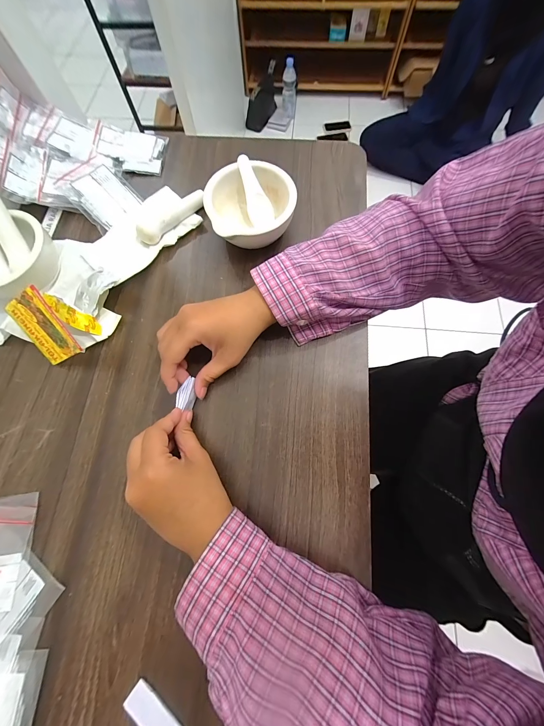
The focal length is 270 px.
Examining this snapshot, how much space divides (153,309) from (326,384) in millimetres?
207

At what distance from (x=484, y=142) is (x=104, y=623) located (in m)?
1.908

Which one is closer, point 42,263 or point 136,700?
point 136,700

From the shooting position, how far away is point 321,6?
1298mm

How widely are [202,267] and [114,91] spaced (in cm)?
244.1

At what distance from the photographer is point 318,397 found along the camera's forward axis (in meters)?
0.270

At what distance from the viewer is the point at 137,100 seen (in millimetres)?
1356

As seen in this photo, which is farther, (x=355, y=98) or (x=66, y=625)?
(x=355, y=98)

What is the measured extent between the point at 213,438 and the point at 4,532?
0.626 feet

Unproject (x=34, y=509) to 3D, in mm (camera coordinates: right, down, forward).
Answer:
(-211, 130, 242)

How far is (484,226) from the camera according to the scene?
0.731 ft

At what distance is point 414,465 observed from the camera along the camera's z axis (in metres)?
0.371

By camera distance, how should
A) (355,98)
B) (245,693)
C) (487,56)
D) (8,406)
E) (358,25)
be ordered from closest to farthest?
(245,693) → (8,406) → (487,56) → (358,25) → (355,98)

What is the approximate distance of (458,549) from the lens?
31.5cm

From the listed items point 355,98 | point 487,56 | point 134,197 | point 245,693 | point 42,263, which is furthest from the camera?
point 355,98

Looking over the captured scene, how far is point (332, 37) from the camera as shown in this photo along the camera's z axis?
1387 millimetres

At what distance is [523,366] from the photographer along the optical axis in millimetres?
220

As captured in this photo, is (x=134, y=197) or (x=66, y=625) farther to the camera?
(x=134, y=197)

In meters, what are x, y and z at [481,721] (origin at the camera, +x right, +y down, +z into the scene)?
(0.117, 0.201, 0.152)

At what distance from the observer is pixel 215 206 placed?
0.300m

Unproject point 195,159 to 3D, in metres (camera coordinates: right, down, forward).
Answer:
(-0.107, -0.284, 0.379)

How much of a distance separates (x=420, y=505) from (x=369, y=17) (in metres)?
2.112

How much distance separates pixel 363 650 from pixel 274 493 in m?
0.111
